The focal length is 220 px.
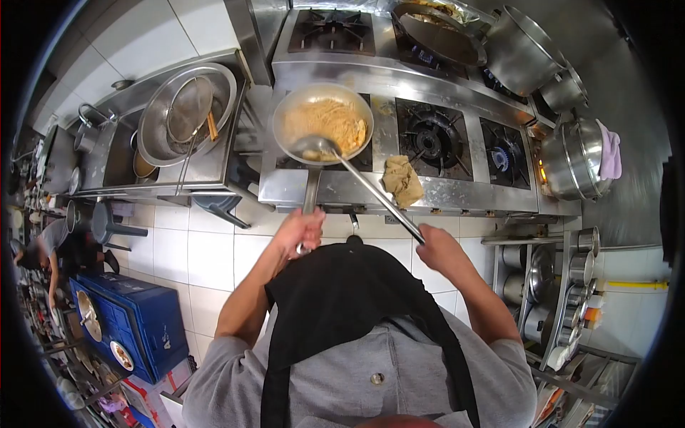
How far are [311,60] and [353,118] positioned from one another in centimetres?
26.9

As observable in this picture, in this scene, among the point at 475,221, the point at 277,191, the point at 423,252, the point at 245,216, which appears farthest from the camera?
the point at 475,221

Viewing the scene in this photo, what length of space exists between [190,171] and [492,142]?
1187 mm

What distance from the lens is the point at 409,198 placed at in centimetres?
64.7

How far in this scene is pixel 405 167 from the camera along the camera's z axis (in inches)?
26.24

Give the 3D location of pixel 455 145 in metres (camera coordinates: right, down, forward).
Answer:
(0.424, -0.246, 0.724)

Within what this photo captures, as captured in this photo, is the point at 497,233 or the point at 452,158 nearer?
the point at 452,158

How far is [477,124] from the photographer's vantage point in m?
0.750

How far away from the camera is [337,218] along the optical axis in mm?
1424

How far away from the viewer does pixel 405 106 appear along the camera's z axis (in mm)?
721

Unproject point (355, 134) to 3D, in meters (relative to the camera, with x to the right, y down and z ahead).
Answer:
(0.034, -0.218, 0.595)

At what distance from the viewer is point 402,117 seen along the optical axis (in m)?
0.715

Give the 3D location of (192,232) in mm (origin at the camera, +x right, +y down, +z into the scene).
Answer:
(-1108, 158, 1336)

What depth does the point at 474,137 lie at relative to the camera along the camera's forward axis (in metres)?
0.738

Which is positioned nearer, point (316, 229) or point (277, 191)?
point (316, 229)

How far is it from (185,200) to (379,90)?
4.538ft

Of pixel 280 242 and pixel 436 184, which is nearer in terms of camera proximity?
pixel 280 242

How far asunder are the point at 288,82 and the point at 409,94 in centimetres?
46.3

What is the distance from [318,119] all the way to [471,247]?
1.563 metres

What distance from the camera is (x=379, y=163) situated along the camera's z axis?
2.256 ft

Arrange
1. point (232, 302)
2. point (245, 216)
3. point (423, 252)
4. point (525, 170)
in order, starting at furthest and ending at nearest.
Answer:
point (245, 216)
point (525, 170)
point (423, 252)
point (232, 302)

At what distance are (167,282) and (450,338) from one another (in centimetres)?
182.9

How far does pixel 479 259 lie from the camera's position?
152.8cm
